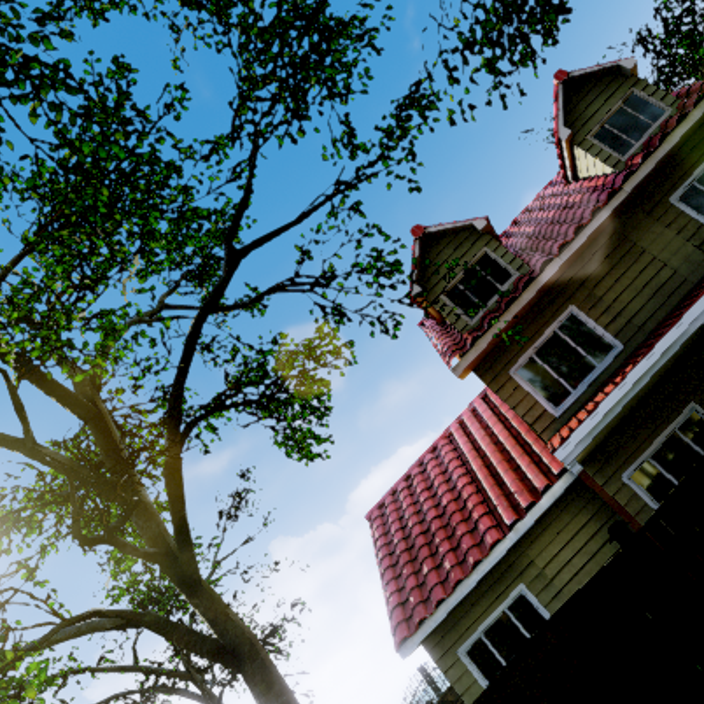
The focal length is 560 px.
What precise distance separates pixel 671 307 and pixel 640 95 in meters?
5.09

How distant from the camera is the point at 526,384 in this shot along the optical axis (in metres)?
11.6

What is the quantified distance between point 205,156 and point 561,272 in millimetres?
9503

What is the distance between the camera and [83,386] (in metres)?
13.6

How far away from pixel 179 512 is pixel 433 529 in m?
5.68

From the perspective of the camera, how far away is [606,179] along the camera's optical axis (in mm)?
11714

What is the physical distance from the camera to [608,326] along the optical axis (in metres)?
11.0

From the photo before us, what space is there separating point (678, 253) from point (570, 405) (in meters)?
3.87

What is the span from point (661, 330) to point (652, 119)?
5.30 m

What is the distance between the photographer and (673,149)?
35.5 ft

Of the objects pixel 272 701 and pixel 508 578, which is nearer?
pixel 272 701

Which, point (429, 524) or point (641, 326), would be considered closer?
point (641, 326)

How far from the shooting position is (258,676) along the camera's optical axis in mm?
10807

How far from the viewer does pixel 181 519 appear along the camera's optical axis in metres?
11.7

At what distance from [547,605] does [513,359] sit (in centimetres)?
499

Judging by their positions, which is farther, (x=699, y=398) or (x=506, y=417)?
(x=506, y=417)

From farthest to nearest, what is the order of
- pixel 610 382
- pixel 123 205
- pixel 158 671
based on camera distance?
pixel 158 671 > pixel 123 205 > pixel 610 382

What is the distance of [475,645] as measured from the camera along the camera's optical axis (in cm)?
1197

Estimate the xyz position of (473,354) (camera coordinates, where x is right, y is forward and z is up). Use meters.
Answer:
(2.66, 11.72, -0.03)

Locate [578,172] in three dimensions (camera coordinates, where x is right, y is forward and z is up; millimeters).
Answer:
(5788, 13244, 4550)

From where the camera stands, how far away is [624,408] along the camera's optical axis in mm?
9321

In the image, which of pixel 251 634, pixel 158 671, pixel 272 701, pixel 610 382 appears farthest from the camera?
pixel 158 671

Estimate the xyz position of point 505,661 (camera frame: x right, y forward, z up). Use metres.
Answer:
(3.21, 11.65, -6.24)
